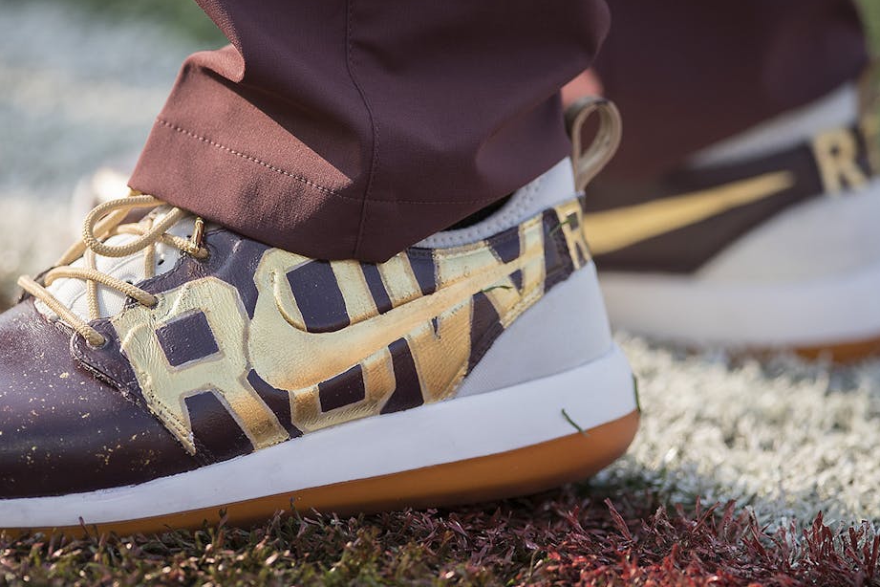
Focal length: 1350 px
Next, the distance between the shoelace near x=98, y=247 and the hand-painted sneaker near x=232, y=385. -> 6.6 centimeters
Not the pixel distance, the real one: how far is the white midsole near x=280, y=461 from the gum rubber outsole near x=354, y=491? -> 2.8 centimeters
